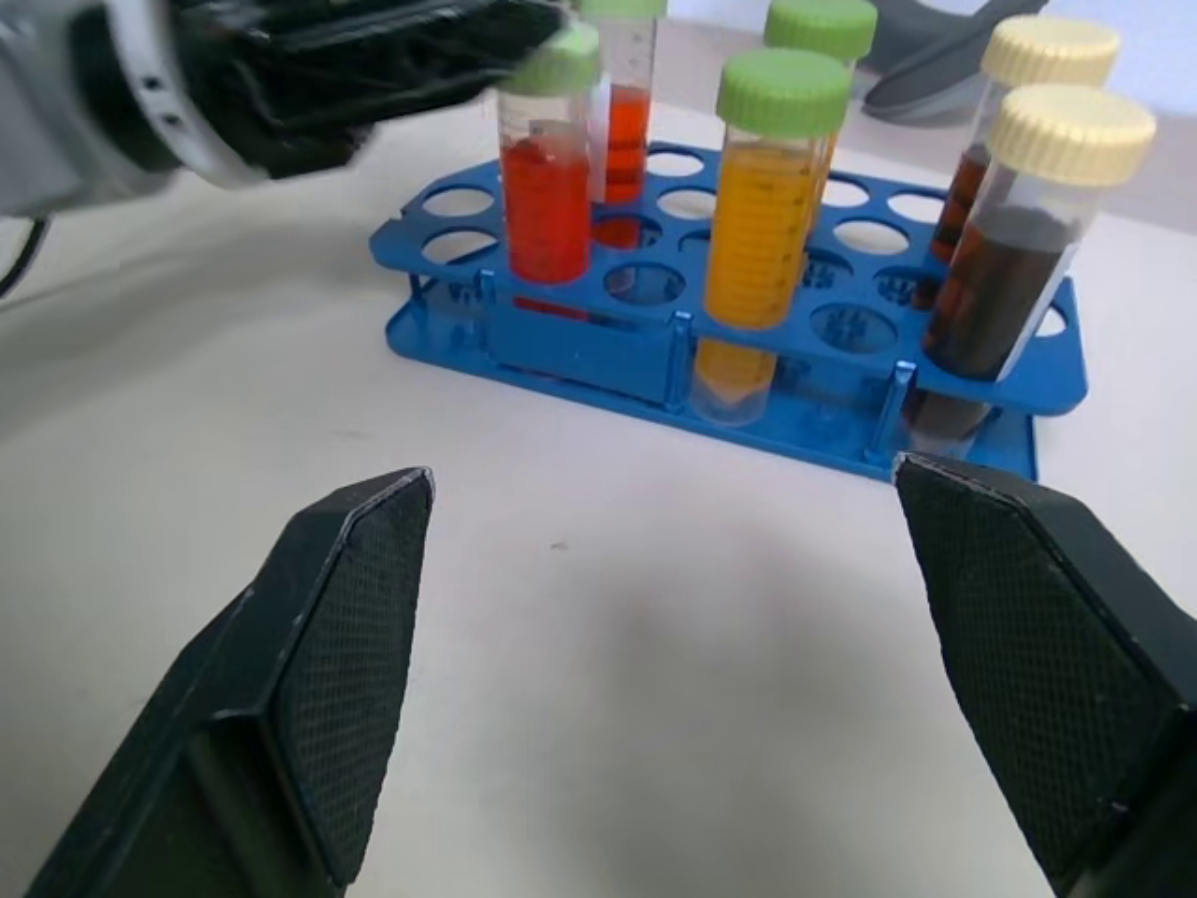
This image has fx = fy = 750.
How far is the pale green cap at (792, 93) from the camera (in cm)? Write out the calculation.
Physical span ≈ 3.3 cm
Opposite edges: (721, 93), (848, 93)
Apparent span = 848 - 721 = 127 px
Distance = focal length × physical span / apparent span = 750 × 3.3 / 127 = 19.5 cm
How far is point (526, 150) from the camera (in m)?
0.226
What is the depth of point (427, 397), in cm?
27.2
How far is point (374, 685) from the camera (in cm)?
7.7
